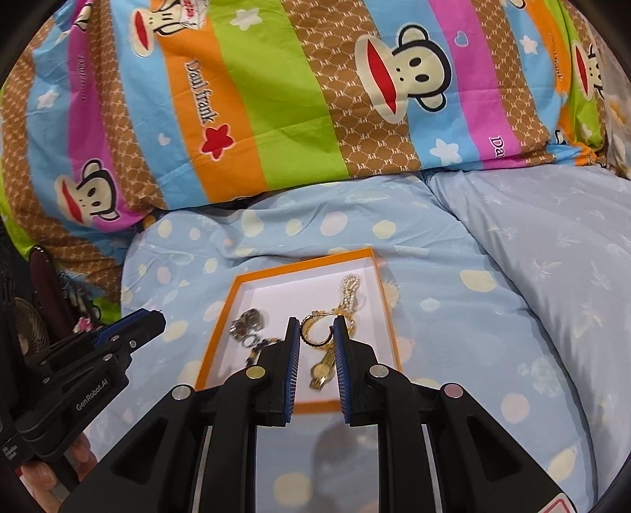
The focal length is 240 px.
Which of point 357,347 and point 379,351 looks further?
point 379,351

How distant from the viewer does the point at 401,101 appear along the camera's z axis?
0.354 meters

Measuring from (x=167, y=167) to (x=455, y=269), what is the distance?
1.837ft

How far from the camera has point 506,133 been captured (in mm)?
354

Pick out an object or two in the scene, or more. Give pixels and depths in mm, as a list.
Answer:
- gold watch (322, 373): 227 mm

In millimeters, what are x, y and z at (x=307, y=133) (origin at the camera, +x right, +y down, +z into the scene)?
(-18, -239, 399)

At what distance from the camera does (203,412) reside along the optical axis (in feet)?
0.205

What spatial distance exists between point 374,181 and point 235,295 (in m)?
0.304

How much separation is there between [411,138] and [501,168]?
0.760 feet

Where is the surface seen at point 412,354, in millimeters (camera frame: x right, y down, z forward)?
(93, 86, 214)

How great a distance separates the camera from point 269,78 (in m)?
0.332

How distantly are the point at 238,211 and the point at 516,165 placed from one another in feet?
2.113

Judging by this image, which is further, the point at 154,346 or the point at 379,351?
the point at 154,346

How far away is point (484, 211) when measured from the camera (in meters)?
0.297

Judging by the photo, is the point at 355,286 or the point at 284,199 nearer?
the point at 355,286

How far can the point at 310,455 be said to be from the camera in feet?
0.527

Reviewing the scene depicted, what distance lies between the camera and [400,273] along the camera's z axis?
0.302 metres

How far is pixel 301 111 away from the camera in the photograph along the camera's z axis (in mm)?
369
